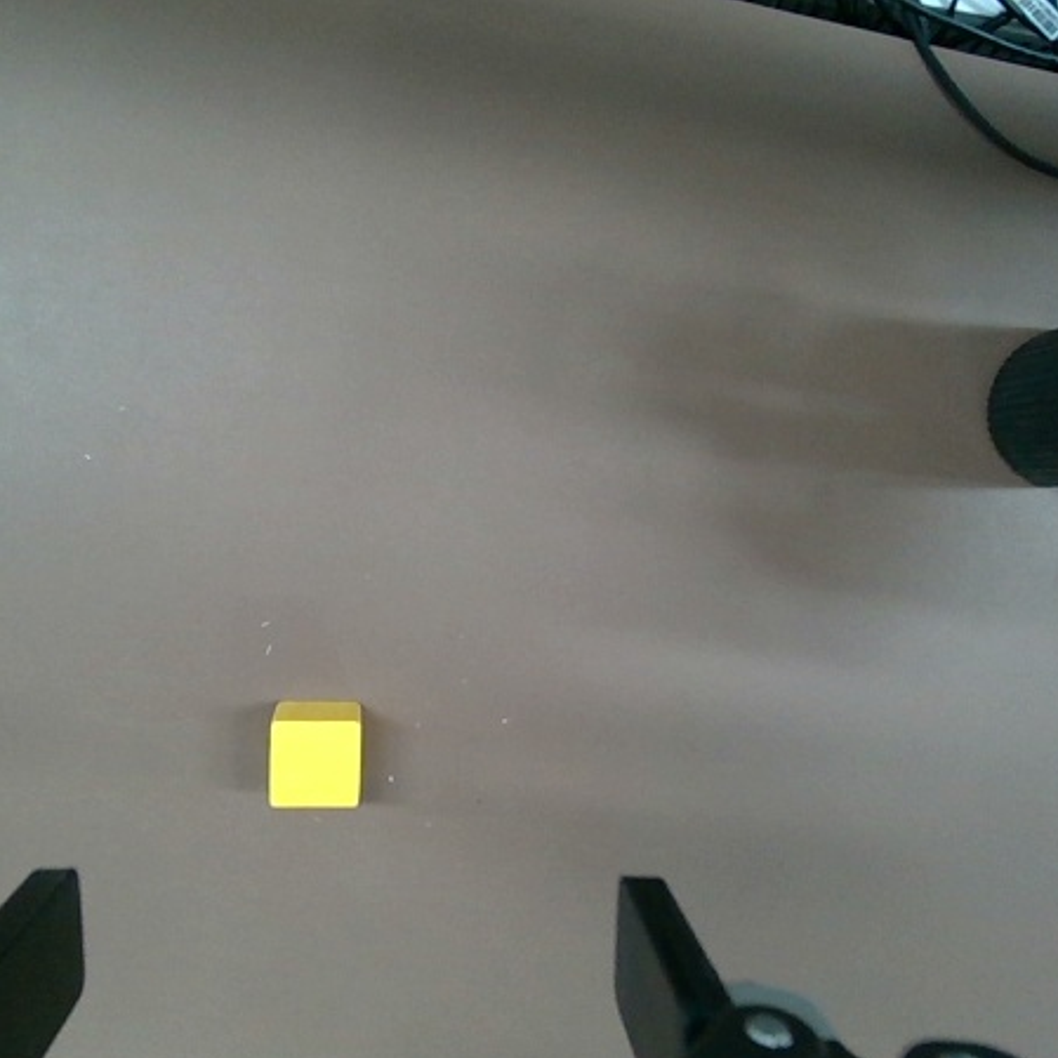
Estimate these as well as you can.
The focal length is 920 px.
Could a parallel gripper set to 0.032 meters close around the yellow block?
Answer:
Nope
